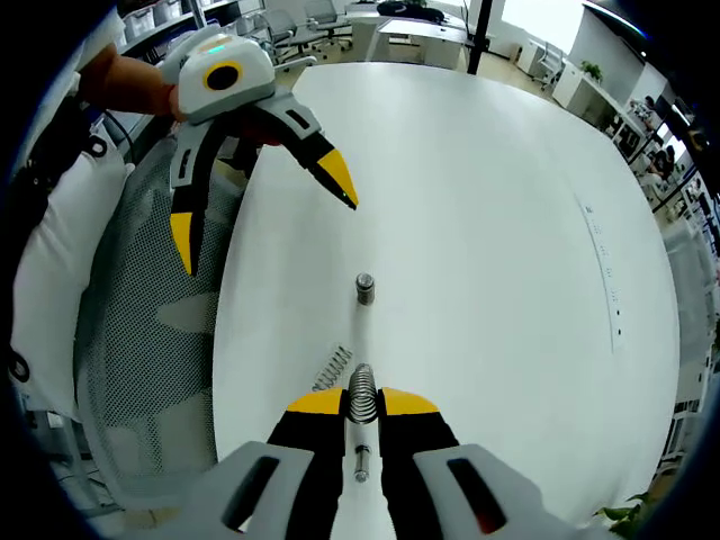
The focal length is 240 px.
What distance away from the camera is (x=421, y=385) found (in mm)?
214

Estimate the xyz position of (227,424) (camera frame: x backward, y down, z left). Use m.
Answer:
(-0.198, 0.165, 0.154)

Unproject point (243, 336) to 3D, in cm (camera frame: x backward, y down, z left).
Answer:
(-23.2, 6.4, 13.3)

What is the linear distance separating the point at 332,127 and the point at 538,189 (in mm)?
358

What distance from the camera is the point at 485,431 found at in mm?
192

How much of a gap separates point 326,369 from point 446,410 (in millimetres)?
128

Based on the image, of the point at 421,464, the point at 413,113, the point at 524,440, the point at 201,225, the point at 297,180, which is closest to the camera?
the point at 421,464

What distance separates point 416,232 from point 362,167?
12.4cm

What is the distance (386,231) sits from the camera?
0.27m

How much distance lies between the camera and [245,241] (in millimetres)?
270

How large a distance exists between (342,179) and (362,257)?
10.5cm

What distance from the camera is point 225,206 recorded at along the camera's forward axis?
27.8cm

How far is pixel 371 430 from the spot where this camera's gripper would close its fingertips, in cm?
11.5

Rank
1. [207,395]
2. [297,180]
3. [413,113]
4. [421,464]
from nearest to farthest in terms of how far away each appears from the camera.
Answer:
[421,464] → [207,395] → [297,180] → [413,113]

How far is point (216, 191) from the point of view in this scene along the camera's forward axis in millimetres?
262

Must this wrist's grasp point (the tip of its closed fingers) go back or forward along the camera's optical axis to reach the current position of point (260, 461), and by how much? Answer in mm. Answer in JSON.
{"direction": "back", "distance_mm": 81}

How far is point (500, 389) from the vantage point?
0.21 m

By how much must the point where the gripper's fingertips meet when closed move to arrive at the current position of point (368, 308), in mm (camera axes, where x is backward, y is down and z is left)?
(-115, -31, 0)

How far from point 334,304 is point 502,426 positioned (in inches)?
9.22

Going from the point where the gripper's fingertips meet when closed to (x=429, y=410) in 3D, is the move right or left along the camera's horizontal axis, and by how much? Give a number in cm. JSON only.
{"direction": "right", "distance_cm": 2.1}

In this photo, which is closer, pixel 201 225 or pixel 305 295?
pixel 201 225

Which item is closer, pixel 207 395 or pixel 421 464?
pixel 421 464

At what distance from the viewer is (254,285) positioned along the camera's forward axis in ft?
0.82

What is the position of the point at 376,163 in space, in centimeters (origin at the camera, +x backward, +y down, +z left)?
(-30.5, -16.1, -1.7)

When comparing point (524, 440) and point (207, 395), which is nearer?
point (524, 440)

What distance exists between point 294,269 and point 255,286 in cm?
4.9

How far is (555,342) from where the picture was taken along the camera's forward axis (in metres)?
0.22
